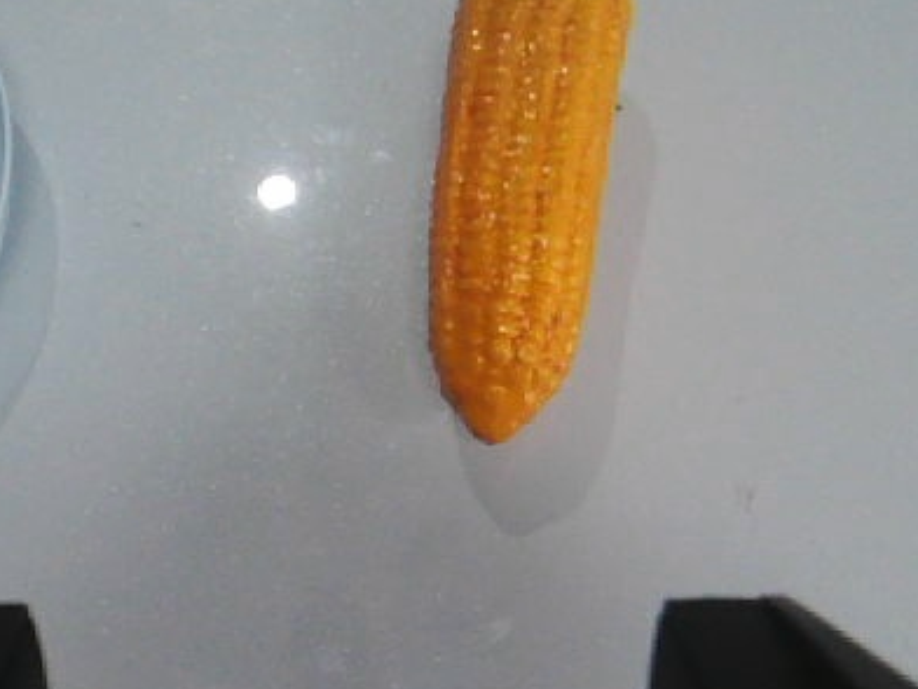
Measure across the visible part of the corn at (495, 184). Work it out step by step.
Real size: about 4.1 cm
Edge pixels: (436, 176), (600, 200)
Size in the image = sqrt((600 - 436)^2 + (200 - 176)^2) = 166 px
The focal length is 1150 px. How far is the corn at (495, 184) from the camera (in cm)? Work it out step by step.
Depth = focal length * real size / size in the image = 1150 * 4.1 / 166 = 28.4 cm
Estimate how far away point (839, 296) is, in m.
0.298
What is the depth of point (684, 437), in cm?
28.9
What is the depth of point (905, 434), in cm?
28.3
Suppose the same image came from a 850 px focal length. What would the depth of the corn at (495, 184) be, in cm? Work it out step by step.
Depth = focal length * real size / size in the image = 850 * 4.1 / 166 = 21.0 cm
